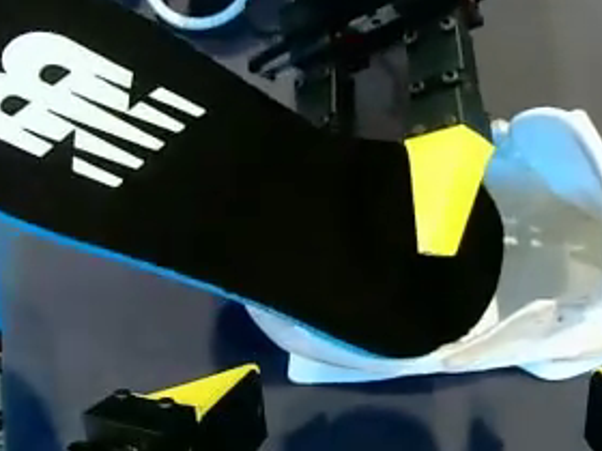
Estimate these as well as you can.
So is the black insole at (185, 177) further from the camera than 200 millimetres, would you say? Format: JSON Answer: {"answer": false}
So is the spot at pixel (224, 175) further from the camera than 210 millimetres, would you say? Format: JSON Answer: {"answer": false}
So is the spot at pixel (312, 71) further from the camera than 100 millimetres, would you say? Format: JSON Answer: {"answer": true}
